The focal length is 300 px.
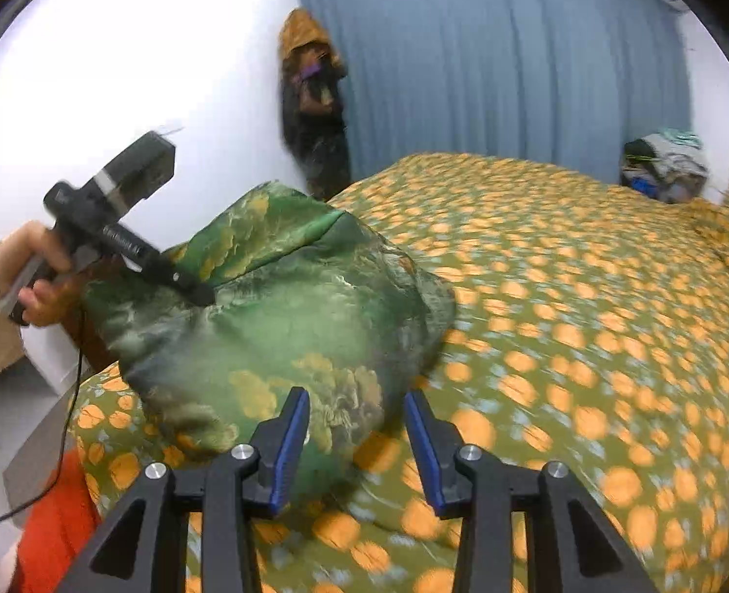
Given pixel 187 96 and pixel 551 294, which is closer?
pixel 551 294

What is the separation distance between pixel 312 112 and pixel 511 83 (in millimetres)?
1484

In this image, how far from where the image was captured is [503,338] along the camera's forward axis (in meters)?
0.382

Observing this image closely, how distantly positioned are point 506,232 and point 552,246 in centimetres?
12.3

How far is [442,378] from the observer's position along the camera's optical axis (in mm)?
343

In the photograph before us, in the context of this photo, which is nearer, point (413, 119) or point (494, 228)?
point (494, 228)

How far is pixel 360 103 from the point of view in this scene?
2238mm

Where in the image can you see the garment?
[283, 319]

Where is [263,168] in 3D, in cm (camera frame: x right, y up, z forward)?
(-78.3, 101.8, 212.8)

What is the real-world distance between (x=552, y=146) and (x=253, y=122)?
223.0cm

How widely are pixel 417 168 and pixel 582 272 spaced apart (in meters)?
0.924

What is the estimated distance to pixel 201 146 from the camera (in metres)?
1.610

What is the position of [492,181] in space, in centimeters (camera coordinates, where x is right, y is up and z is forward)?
(51.1, 46.2, 105.9)

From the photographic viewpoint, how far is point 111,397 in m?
0.343

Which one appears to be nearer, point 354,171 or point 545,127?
point 545,127

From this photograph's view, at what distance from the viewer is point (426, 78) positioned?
6.060 ft

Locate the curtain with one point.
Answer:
(507, 65)

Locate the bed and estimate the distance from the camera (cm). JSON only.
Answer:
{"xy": [581, 319], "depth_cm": 39.7}

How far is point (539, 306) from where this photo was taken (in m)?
0.434

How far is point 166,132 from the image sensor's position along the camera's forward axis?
1.360 meters
